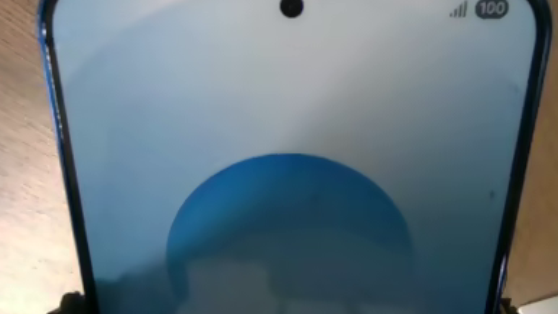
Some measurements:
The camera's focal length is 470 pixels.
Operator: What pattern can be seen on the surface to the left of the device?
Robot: A light wood grain
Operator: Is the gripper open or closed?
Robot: The gripper looks open, with its dark tips just visible far apart at the bottom left and bottom right edges.
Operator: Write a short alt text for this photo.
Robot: A close-up of a phone with a pale blue screen showing a large, darker blue rounded shape.
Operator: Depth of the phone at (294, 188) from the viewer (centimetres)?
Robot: 7.8cm.
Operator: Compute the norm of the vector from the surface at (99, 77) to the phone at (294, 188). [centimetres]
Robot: 3.5cm.
